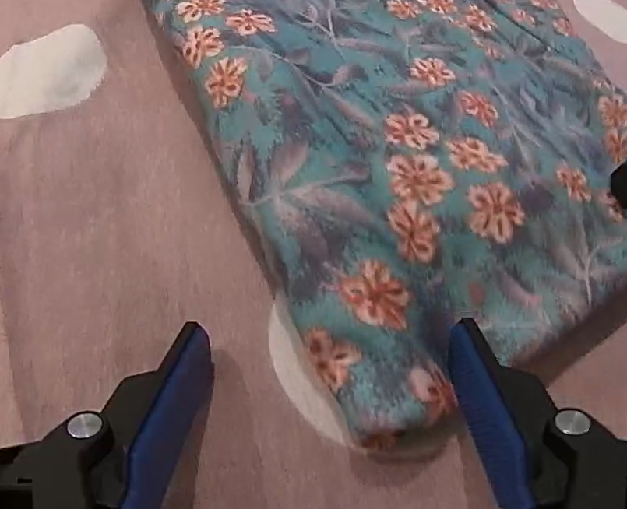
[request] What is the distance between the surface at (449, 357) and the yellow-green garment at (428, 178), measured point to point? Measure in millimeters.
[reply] Not visible.
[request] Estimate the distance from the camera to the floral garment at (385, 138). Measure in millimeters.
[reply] ~147 mm.
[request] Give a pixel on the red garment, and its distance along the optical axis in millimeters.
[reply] No red garment visible.
